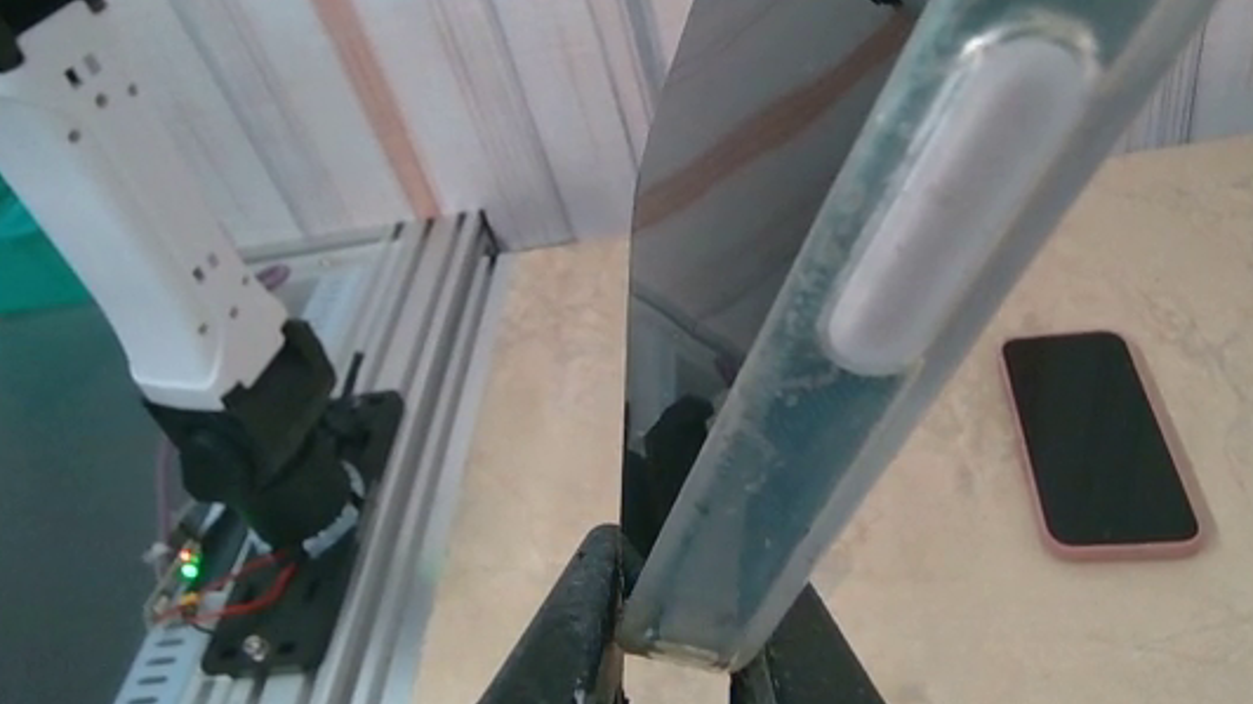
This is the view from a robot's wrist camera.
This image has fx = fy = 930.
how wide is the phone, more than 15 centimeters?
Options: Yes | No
No
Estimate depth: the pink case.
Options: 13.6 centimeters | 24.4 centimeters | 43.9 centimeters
43.9 centimeters
